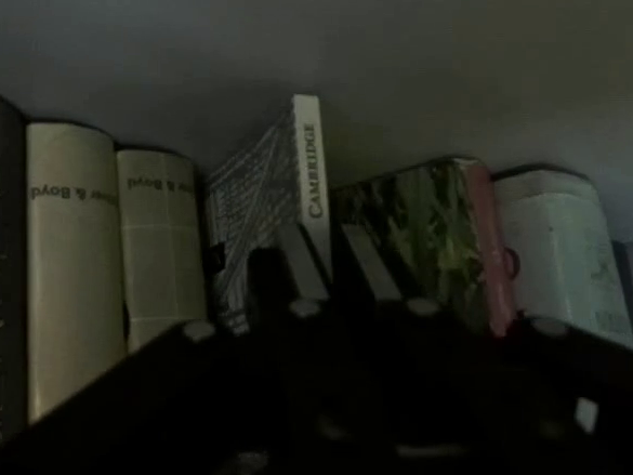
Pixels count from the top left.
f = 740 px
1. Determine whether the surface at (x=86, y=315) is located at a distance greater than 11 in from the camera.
no
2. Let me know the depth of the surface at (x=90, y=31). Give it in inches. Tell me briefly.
Approximately 5.9 in.
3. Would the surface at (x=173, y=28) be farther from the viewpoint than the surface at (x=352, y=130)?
no
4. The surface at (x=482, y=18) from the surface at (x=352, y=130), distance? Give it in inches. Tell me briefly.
Best guess: 2.1 in.
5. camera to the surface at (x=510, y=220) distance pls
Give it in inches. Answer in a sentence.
It's roughly 9.1 in from the lens.
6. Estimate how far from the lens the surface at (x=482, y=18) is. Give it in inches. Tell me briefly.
Somewhere near 6.2 in.
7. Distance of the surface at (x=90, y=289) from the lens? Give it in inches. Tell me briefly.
Depth: 7.1 in.
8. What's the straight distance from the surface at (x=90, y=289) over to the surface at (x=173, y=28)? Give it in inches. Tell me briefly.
Estimated: 2.8 in.
